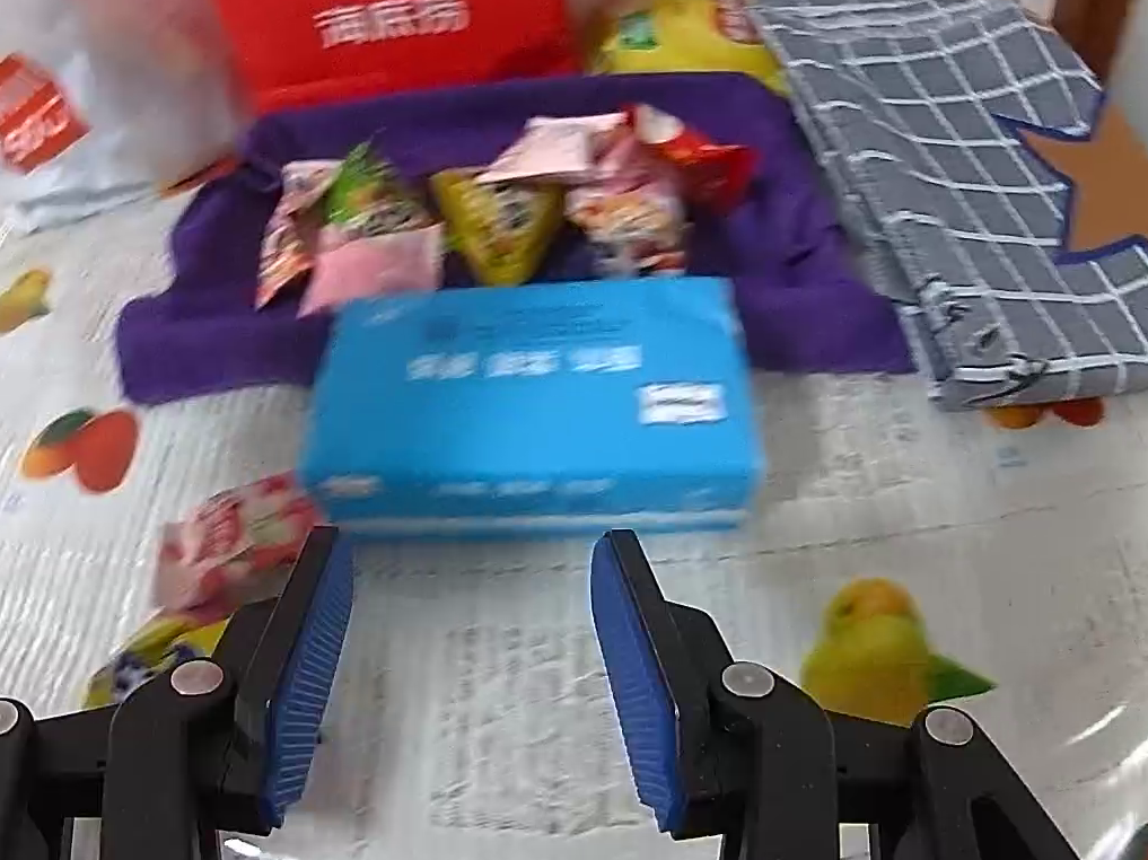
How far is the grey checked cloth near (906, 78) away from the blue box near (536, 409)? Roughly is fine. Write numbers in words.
Thirty-six centimetres
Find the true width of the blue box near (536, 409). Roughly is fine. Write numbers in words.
Nine centimetres
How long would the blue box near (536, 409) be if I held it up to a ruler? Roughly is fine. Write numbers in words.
Fifteen centimetres
